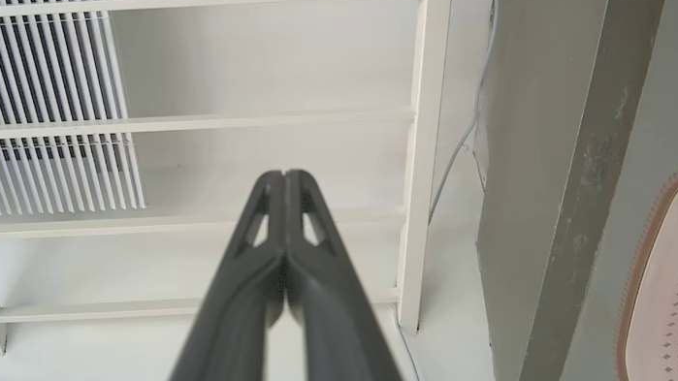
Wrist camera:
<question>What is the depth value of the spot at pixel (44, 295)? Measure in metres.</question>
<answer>approx. 0.928 metres</answer>
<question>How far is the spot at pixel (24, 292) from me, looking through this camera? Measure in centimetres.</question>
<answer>approx. 92.4 centimetres</answer>
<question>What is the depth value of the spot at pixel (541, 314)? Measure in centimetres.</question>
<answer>approx. 84.1 centimetres</answer>
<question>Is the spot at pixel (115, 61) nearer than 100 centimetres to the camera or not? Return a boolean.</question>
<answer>true</answer>
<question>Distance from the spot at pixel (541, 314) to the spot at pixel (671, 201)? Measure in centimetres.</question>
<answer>approx. 42.8 centimetres</answer>
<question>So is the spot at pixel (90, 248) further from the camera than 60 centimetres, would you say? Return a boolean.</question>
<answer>true</answer>
